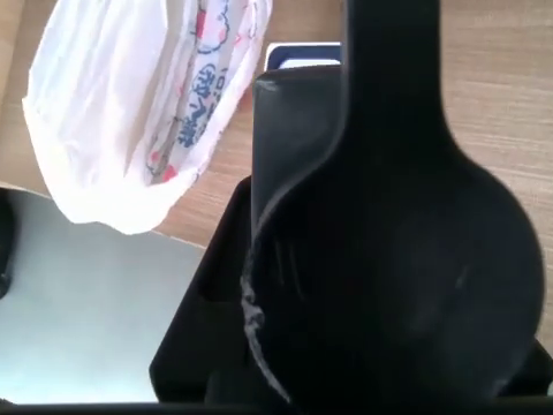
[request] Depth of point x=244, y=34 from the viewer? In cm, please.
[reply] 43.7 centimeters.
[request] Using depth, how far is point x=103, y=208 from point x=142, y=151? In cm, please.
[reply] 12.1 centimeters.
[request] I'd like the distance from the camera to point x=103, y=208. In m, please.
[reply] 0.376 meters.
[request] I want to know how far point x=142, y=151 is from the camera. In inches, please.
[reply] 18.7 inches.
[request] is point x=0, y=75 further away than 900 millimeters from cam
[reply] No.
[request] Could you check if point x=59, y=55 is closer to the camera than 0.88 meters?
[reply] Yes.
